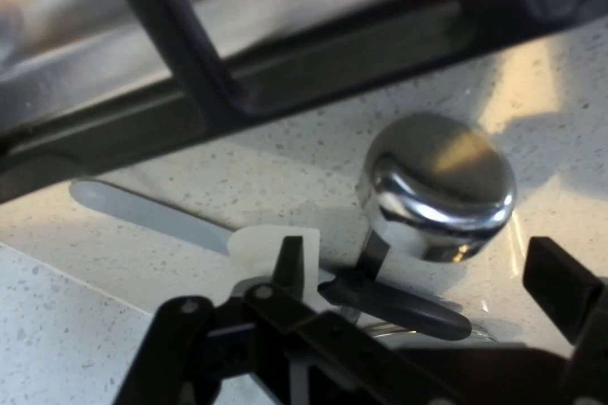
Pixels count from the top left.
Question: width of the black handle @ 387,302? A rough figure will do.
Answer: 23 mm

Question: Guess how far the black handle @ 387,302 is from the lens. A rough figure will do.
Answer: 282 mm

